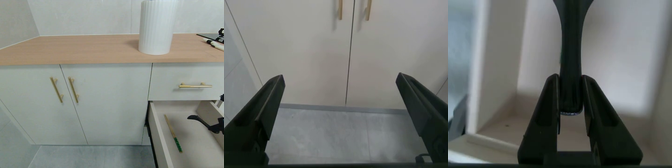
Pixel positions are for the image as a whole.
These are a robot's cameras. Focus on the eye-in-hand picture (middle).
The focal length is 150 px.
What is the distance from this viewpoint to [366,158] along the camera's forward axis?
29.60 inches

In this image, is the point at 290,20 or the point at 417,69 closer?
the point at 290,20

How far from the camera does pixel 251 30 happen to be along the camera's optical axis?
1.793ft

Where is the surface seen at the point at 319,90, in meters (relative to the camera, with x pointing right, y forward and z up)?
(-0.080, 0.755, -0.034)

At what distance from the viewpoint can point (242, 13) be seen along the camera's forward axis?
1.656ft

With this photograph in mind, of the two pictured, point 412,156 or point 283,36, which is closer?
point 283,36

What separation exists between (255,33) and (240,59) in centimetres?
15.0

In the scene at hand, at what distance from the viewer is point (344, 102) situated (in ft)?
2.640

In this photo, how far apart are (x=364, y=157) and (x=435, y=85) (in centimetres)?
47.4

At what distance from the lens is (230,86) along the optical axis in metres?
0.574

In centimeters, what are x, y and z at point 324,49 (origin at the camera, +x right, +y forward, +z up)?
(-4.3, 59.0, 13.4)

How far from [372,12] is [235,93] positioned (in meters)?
0.599

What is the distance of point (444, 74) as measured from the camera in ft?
2.113

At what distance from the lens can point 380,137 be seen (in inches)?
32.74

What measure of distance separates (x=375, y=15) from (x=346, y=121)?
603 mm

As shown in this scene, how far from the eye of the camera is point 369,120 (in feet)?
2.973

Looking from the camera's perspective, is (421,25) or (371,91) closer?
(421,25)
